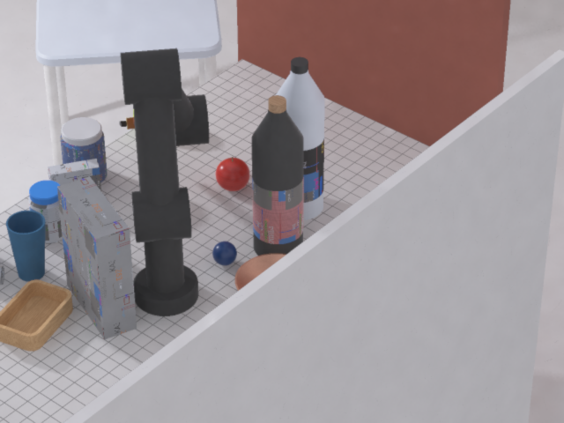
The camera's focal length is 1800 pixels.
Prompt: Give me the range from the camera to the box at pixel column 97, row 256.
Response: About 9.4 feet from the camera.

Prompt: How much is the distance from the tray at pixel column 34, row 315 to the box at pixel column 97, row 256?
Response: Somewhere around 0.7 feet.

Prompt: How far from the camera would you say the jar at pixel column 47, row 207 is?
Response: Roughly 10.3 feet from the viewpoint.

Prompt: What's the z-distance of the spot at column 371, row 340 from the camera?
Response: It's roughly 9.7 feet from the lens.

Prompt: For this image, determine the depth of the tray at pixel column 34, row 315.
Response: Close to 9.9 feet.

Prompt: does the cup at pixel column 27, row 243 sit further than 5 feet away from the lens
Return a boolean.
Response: True

